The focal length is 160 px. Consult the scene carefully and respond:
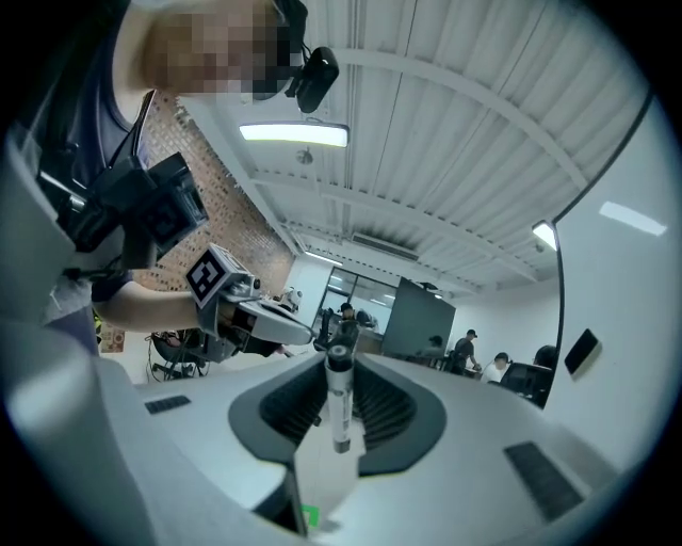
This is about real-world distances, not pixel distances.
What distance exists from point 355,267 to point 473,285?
11.518ft

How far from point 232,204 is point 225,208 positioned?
16.8cm

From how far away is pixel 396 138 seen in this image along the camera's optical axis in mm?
1346

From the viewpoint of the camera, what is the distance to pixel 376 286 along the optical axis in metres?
4.594

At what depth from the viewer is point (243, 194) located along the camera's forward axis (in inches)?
95.99

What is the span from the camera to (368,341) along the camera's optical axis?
203.9 centimetres

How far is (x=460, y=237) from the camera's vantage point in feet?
7.218

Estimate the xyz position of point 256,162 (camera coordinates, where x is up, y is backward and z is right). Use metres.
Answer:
(1.830, -2.279, -1.457)

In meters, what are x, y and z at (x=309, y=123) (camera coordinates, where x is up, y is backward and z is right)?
(1.264, -1.095, -0.272)

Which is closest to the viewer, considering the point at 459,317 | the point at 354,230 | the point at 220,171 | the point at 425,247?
the point at 220,171

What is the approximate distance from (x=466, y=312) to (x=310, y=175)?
17.579 ft

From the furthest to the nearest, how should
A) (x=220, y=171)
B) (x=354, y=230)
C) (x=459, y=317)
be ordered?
(x=459, y=317) → (x=354, y=230) → (x=220, y=171)

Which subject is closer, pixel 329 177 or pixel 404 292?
pixel 404 292

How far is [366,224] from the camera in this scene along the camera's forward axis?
3185 millimetres

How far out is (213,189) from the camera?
71.52 inches

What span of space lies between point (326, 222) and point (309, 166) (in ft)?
5.320

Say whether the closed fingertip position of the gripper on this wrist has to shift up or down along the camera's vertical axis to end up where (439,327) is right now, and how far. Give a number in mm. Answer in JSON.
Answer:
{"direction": "down", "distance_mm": 688}

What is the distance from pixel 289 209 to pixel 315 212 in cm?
72.1

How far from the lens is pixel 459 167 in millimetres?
1352

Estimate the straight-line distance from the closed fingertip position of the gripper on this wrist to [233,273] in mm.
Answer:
171

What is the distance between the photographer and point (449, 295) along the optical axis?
464.6 centimetres

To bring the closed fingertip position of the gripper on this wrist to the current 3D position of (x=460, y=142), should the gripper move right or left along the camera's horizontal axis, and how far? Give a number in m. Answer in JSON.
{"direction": "right", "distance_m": 1.167}

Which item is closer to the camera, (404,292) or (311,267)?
(404,292)

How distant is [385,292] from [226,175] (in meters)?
4.537

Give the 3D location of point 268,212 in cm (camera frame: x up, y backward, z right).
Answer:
(125.6, -330.0, -162.9)

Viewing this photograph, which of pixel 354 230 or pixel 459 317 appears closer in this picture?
pixel 354 230

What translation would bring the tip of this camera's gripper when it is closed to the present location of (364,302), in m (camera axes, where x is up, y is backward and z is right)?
(-0.915, -4.463, 0.702)
